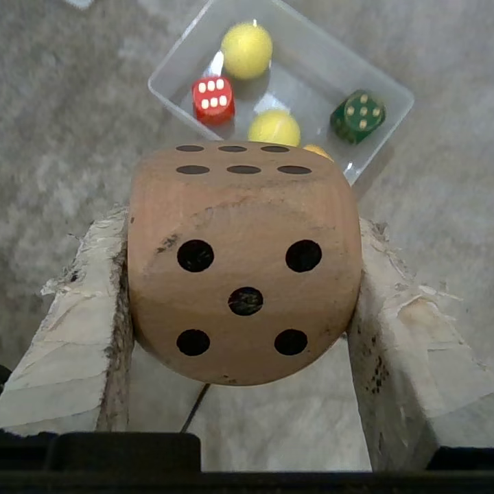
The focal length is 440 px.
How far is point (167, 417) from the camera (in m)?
0.591
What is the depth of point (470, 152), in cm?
58.8
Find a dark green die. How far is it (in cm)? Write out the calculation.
Position in the image: (359, 114)
Edge pixels: (343, 102), (371, 131)
Apparent size = √((371 − 343)² + (131 − 102)²) = 40 px
Real size ≈ 5.0 cm
Distance = focal length × real size ÷ apparent size = 440 × 5.0 ÷ 40 = 55.0 cm
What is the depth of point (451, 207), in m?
0.585
